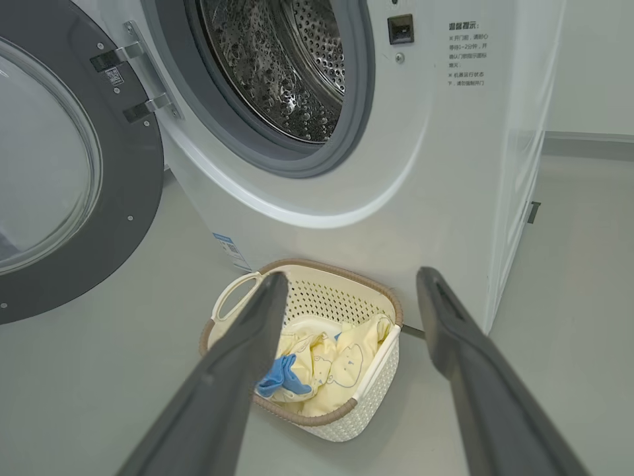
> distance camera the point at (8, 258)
46.9 centimetres
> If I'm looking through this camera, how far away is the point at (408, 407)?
48.1 centimetres
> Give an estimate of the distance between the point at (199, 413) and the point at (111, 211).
53.8 centimetres
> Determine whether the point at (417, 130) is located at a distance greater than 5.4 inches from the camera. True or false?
true
